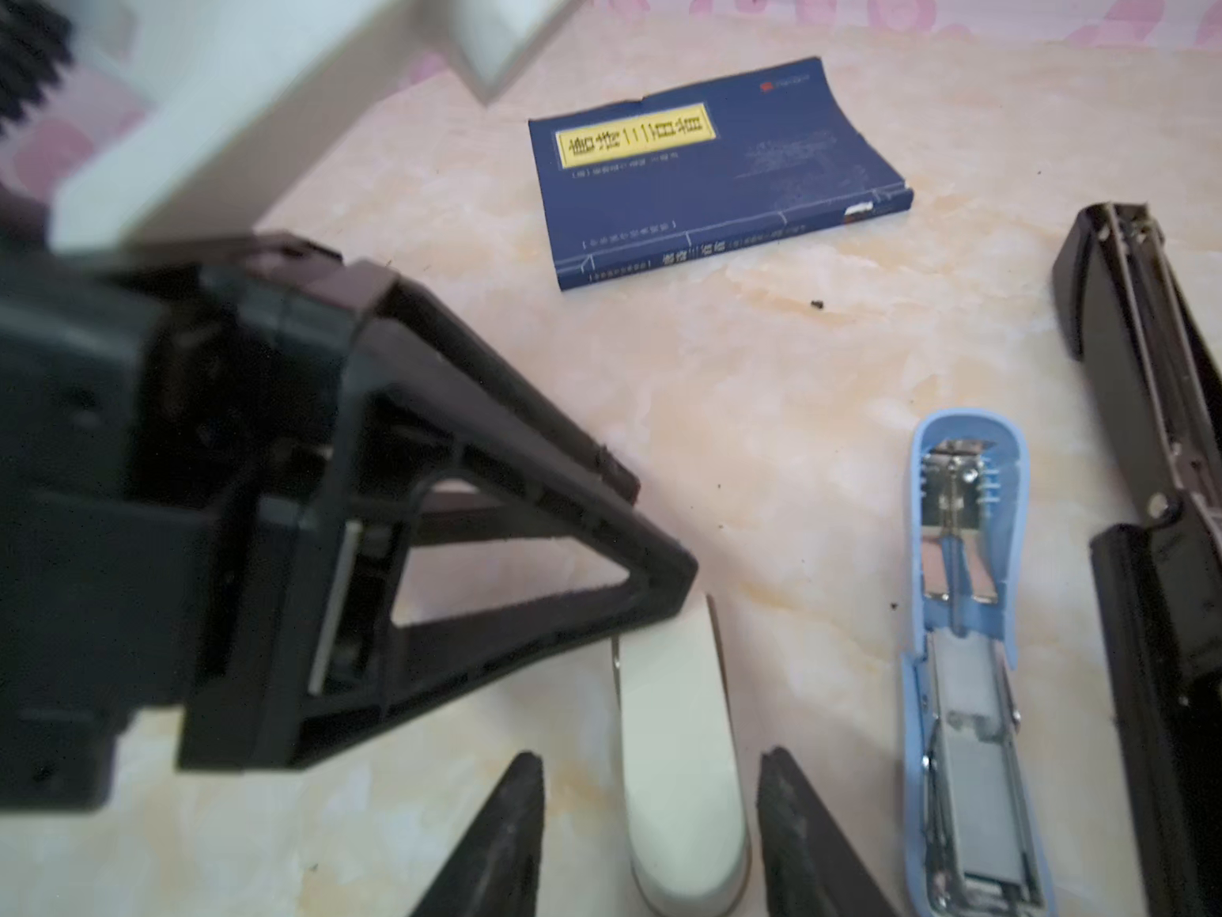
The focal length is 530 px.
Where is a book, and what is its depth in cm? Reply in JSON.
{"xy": [713, 164], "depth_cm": 29.8}
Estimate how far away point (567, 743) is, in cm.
14.3
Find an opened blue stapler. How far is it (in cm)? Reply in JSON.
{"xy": [970, 657], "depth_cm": 12.9}
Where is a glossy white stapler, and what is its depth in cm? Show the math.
Position in the image: (681, 739)
Edges: (621, 772), (735, 756)
Apparent size = sqrt((735 - 621)^2 + (772 - 756)^2) = 115 px
Actual size: about 2.2 cm
Distance = focal length * actual size / apparent size = 530 * 2.2 / 115 = 10.1 cm
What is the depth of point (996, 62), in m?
0.373
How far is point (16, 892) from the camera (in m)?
0.137
